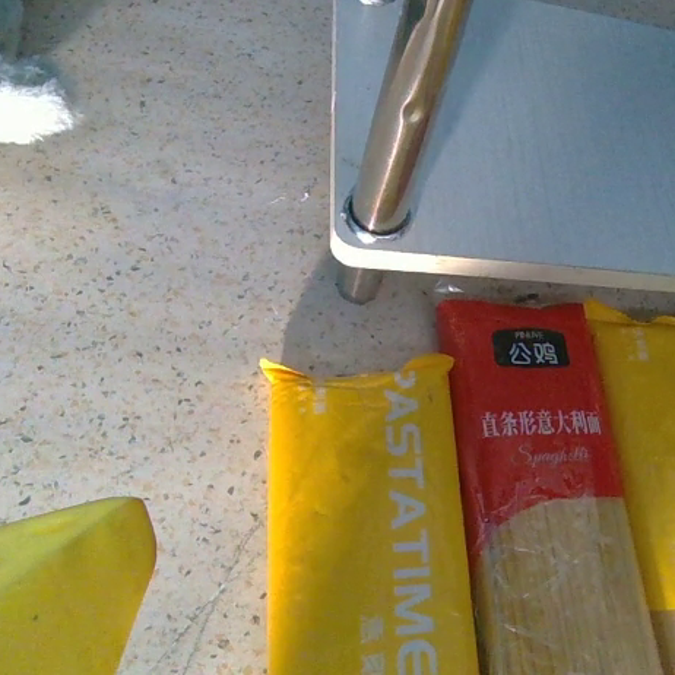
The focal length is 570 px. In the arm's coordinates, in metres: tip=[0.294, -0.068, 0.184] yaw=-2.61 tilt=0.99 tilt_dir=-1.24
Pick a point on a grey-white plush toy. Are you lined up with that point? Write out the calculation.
Grey-white plush toy: at (12, 101)
Going straight down, the gripper lands at: (324, 585)
Error right in the image ≈ -0.153 m
Error up in the image ≈ 0.180 m
Image right, in the arm's axes = (cos(yaw), sin(yaw)) = (cos(-2.61), sin(-2.61)) = (-0.862, -0.507)
Image up, in the arm's axes = (-sin(yaw), cos(yaw)) = (0.507, -0.862)
Move = error right × image right + error up × image up = -0.153 × (-0.862, -0.507) + 0.180 × (0.507, -0.862) = (0.223, -0.078) m
Target = tip + move = (0.294, -0.068) + (0.223, -0.078) = (0.517, -0.146) m
Length of the move = √(0.223² + (-0.078)²) = 0.236 m
Lined up (within 0.02 m)? 0.236 ≥ 0.02, so no
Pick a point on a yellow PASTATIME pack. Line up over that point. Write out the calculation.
Yellow PASTATIME pack: at (672, 390)
Going straight down, the gripper lands at: (324, 585)
Error right in the image ≈ 0.173 m
Error up in the image ≈ 0.097 m
Image right, in the arm's axes = (cos(yaw), sin(yaw)) = (cos(-2.61), sin(-2.61)) = (-0.862, -0.507)
Image up, in the arm's axes = (-sin(yaw), cos(yaw)) = (0.507, -0.862)
Move = error right × image right + error up × image up = 0.173 × (-0.862, -0.507) + 0.097 × (0.507, -0.862) = (-0.100, -0.171) m
Target = tip + move = (0.294, -0.068) + (-0.100, -0.171) = (0.194, -0.239) m
Length of the move = √((-0.100)² + (-0.171)²) = 0.198 m
Lined up before moving (within 0.02 m)? 0.198 ≥ 0.02, so no
